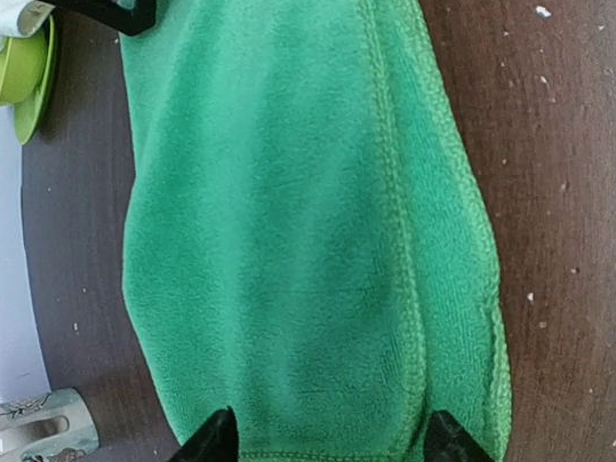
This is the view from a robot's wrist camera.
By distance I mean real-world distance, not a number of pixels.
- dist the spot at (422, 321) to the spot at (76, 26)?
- Approximately 38.3 centimeters.
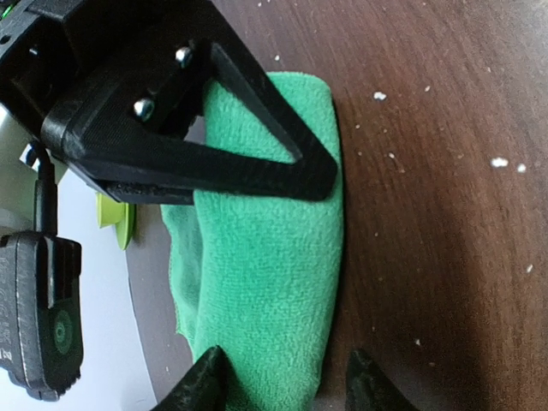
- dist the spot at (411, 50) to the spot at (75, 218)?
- Approximately 58.7 centimeters.
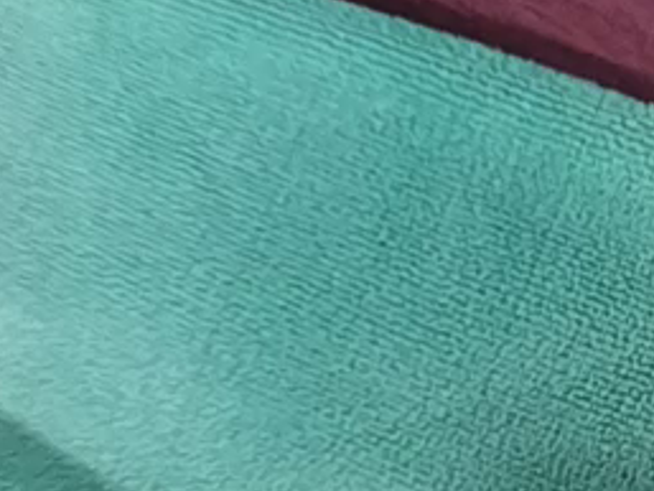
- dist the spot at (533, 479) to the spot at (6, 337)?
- Approximately 8.8 centimeters.
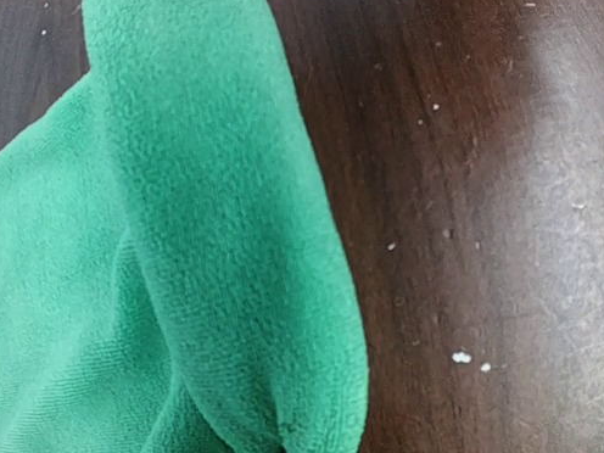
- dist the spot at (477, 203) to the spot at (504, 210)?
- Approximately 0.7 centimeters.
